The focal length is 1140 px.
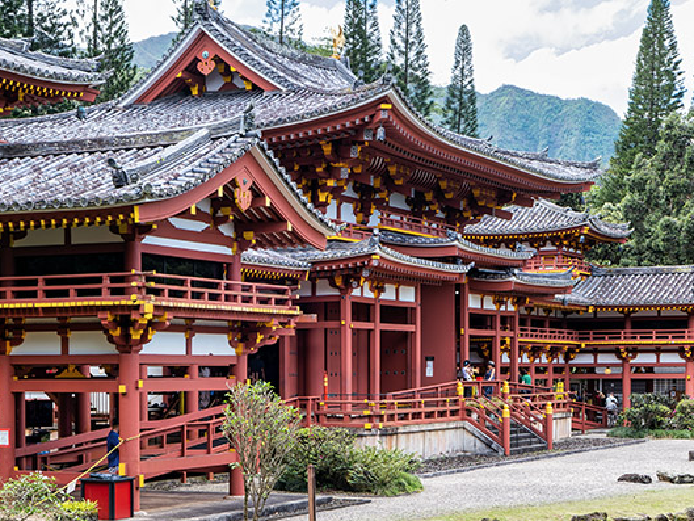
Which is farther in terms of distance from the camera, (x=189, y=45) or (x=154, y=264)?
(x=189, y=45)

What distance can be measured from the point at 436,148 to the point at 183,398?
10445 mm

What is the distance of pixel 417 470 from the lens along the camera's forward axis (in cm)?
2601

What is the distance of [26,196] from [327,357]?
12693 mm

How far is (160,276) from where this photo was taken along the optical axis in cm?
1766

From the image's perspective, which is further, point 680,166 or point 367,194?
point 680,166

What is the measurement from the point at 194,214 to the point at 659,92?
51.1 m

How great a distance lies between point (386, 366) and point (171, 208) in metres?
15.5

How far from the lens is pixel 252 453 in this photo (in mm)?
15322

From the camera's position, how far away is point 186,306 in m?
17.6

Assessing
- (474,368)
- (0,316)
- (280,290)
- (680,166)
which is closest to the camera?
(0,316)

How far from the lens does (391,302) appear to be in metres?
29.6

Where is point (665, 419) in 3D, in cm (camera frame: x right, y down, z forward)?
(1086, 541, 3981)

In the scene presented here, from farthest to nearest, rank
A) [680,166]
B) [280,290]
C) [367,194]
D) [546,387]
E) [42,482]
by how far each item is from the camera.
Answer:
[680,166] → [546,387] → [367,194] → [280,290] → [42,482]

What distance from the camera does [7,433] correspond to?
59.8 ft

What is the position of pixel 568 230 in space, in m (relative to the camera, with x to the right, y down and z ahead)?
(8.71, -1.20, 45.46)

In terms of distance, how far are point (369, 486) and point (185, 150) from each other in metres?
7.70

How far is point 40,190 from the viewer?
17700mm

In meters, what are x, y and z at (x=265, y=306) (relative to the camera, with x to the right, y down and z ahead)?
(-1.44, 0.81, 20.10)

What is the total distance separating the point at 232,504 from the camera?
748 inches

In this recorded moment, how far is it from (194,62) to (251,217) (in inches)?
454

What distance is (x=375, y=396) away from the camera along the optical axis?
26751mm

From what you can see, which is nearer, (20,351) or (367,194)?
(20,351)
